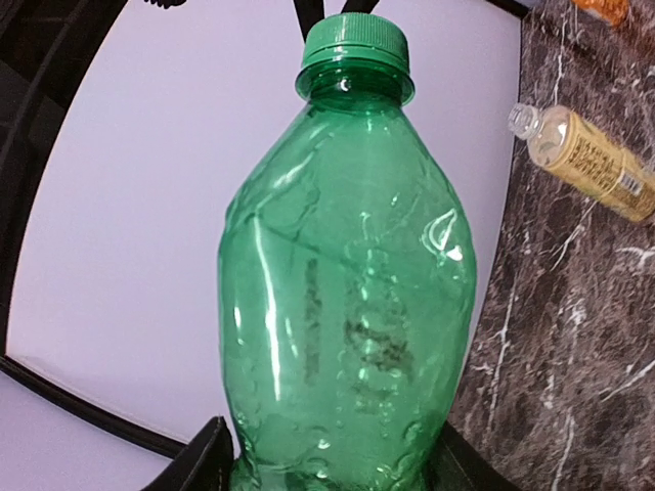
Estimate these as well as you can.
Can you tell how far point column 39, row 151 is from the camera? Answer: 130.2 centimeters
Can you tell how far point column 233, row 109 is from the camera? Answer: 62.6 centimeters
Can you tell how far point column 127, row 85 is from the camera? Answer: 61.2 centimeters
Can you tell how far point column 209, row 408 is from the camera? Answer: 58.7 centimeters
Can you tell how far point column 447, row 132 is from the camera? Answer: 64.9 centimeters
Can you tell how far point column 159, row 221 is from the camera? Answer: 60.2 centimeters
